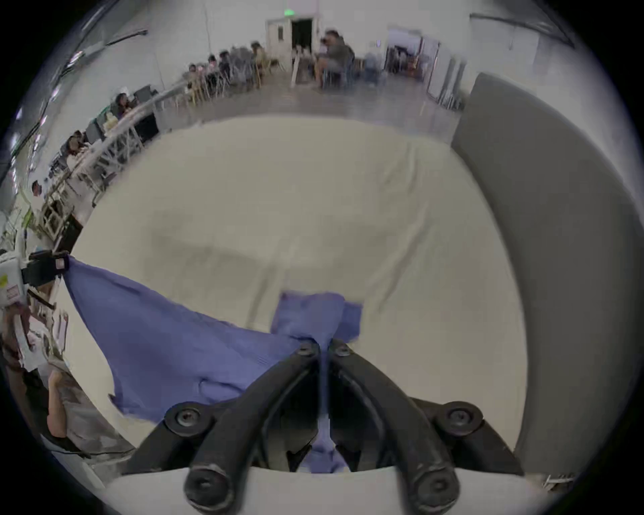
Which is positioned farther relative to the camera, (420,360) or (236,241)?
(236,241)

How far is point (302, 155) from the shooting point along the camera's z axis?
618 millimetres

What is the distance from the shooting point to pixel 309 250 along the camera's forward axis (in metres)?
0.428

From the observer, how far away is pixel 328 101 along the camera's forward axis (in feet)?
8.107

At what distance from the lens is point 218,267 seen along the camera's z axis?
1.305 ft

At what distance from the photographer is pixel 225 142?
2.266 feet

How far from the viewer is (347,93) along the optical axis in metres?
2.859

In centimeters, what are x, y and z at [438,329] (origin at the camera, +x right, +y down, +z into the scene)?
(25.6, 15.8, 34.8)

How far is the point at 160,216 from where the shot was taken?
47.2cm

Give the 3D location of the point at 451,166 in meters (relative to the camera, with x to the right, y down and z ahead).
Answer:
(0.591, -0.417, 0.676)

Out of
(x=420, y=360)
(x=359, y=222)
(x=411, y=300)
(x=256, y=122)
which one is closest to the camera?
(x=420, y=360)

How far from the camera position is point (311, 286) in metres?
0.388

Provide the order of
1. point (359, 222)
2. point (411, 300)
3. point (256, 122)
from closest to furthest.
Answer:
point (411, 300) < point (359, 222) < point (256, 122)

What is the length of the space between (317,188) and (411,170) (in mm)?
376

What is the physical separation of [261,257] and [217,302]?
5.53 inches

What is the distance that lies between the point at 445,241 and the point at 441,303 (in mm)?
188

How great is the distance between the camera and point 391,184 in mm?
559

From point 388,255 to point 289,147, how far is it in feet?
1.816

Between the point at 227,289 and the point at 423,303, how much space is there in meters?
0.430

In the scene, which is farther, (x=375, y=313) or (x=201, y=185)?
(x=201, y=185)

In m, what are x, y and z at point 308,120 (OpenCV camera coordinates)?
(-0.069, -0.699, 0.805)

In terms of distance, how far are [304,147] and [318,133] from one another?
0.484ft

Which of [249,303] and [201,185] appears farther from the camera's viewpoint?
[201,185]
